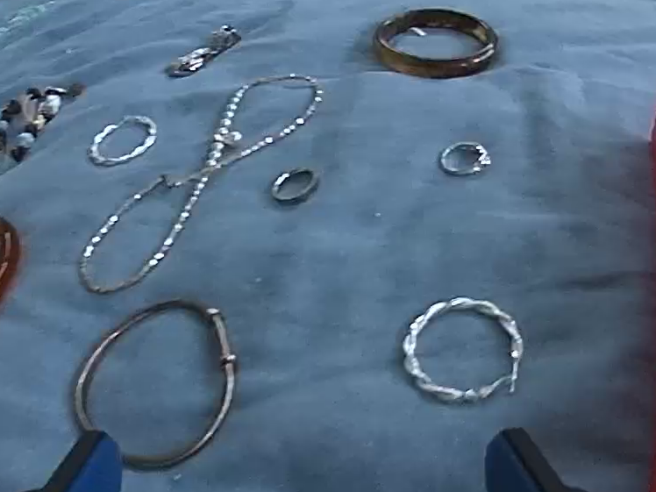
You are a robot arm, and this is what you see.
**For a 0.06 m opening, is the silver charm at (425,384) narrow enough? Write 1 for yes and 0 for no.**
1

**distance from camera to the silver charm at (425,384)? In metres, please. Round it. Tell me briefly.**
Around 0.16 m.

